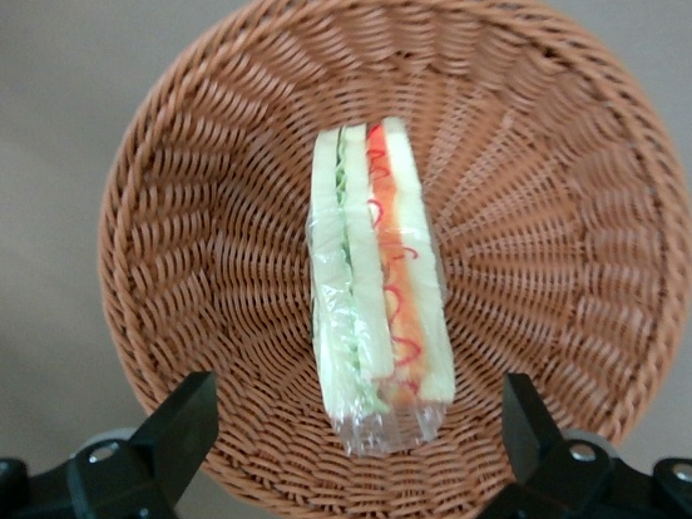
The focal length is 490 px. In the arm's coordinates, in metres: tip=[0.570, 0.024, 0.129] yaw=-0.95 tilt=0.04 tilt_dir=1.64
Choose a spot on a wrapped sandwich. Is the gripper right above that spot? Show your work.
Wrapped sandwich: pixel (377, 295)
Spot straight below the gripper: (364, 374)
Gap right in the picture ≈ 0.003 m
Gap up in the picture ≈ 0.021 m
Picture right, in the arm's axes = (cos(yaw), sin(yaw)) = (cos(-0.95), sin(-0.95)) = (0.582, -0.813)
Picture up, in the arm's axes = (-sin(yaw), cos(yaw)) = (0.813, 0.582)
Move = gap right × picture right + gap up × picture up = 0.003 × (0.582, -0.813) + 0.021 × (0.813, 0.582) = (0.019, 0.010) m
Goal = tip + move = (0.570, 0.024) + (0.019, 0.010) = (0.589, 0.034) m
Distance to move = √(0.019² + 0.010²) = 0.021 m
Lined up (within 0.02 m)? 0.021 ≥ 0.02, so no
